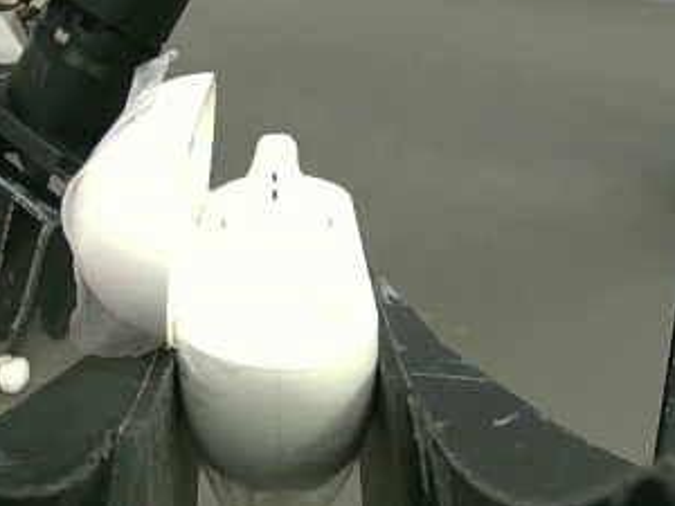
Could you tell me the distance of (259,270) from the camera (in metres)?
0.11

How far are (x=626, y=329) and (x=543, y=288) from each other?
4.6 cm

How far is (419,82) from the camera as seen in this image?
2.062 ft

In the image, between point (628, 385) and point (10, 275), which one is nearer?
point (10, 275)

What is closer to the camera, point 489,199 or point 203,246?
point 203,246

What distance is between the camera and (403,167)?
55.6 centimetres

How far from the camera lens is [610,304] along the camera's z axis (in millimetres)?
474

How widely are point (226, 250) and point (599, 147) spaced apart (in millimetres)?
506

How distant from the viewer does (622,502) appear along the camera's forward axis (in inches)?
1.50

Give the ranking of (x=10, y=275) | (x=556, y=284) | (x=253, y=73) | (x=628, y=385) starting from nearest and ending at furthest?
1. (x=10, y=275)
2. (x=628, y=385)
3. (x=556, y=284)
4. (x=253, y=73)

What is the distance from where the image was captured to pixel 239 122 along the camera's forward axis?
0.59 m

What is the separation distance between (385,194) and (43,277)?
220 millimetres

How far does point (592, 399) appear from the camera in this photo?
429 mm

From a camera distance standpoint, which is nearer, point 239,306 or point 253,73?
point 239,306

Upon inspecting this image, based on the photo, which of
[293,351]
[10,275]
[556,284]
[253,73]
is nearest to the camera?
[293,351]

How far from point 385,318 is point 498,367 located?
33.0 cm

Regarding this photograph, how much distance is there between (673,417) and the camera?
0.42 metres

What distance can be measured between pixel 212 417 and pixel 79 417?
0.02 m

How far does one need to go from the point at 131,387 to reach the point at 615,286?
42.5 centimetres

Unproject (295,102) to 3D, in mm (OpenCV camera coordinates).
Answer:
(-30, -106, 609)

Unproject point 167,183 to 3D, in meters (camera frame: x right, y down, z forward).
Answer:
(-0.020, -0.008, 0.103)

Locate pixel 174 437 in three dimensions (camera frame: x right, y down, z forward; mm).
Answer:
(-18, 20, 97)

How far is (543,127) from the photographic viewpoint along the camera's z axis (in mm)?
590
